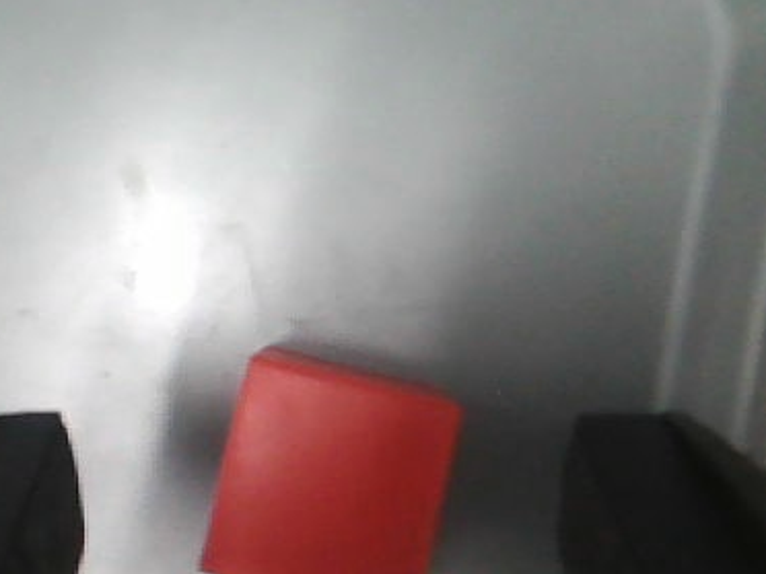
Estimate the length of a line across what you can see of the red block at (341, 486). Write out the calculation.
Actual size ≈ 3.6 cm
Edge pixels: (226, 457), (439, 511)
Size in pixels = √((439 − 226)² + (511 − 457)²) = 220 px
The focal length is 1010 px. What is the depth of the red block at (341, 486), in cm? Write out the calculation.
Depth = focal length × actual size ÷ size in pixels = 1010 × 3.6 ÷ 220 = 16.5 cm
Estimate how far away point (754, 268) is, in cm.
18.8
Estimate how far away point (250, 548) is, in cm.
16.5
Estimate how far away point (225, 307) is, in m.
0.210
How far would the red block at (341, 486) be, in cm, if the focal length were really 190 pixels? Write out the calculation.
Depth = focal length × actual size ÷ size in pixels = 190 × 3.6 ÷ 220 = 3.1 cm
